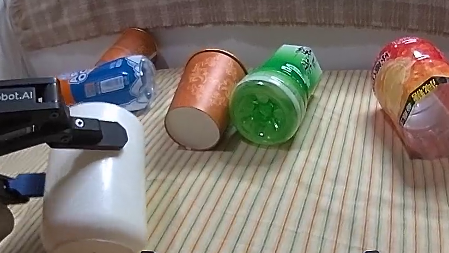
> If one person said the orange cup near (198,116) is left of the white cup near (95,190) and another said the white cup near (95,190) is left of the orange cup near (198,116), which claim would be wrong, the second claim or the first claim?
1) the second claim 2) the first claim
2) the first claim
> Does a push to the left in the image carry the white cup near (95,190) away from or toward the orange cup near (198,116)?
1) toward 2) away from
2) away from
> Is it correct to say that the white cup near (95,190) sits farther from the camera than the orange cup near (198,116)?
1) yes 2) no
2) no
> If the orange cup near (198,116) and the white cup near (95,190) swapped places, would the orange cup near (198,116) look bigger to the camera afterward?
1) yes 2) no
1) yes
